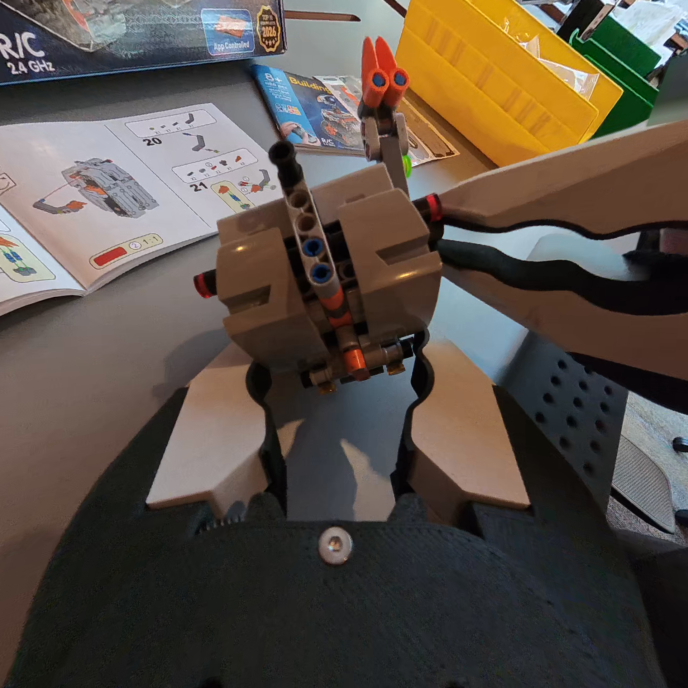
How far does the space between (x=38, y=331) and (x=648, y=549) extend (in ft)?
1.559

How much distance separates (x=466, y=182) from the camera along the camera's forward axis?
0.087 m

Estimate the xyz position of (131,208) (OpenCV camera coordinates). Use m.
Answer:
(-0.137, -0.087, 0.186)

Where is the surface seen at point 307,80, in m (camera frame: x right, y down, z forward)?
(-0.042, -0.308, 0.337)

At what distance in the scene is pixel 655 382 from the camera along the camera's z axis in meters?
0.092

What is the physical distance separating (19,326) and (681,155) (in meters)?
0.251

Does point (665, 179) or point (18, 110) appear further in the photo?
point (18, 110)

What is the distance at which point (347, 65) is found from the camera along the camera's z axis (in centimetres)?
39.5

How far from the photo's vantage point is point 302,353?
0.326ft

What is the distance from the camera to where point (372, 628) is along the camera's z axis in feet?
0.135

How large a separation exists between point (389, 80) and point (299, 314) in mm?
84

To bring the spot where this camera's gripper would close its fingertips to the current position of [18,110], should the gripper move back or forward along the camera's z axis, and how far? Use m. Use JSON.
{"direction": "forward", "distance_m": 0.043}

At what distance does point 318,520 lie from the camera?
0.155 m

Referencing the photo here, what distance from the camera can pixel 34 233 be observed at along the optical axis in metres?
0.164

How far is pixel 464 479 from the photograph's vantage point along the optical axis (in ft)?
0.210

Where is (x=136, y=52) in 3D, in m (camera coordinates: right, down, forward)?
(-0.155, -0.217, 0.215)

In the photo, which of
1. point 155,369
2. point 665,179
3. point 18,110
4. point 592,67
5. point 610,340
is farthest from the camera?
point 592,67

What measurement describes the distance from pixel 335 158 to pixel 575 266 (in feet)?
0.908

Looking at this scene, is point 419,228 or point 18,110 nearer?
point 419,228

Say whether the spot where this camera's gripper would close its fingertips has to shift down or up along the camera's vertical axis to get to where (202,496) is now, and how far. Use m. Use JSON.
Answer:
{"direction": "down", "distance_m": 0.047}

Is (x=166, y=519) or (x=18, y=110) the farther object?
(x=18, y=110)

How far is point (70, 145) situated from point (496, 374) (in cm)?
35.1

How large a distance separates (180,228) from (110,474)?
0.176 meters

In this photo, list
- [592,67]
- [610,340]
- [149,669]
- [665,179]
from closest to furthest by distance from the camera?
[149,669]
[665,179]
[610,340]
[592,67]

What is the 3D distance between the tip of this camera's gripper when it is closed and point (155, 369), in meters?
0.107

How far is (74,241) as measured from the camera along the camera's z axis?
0.165m

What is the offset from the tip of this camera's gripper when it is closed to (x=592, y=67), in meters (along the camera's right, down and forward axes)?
(0.369, -0.396, 0.275)
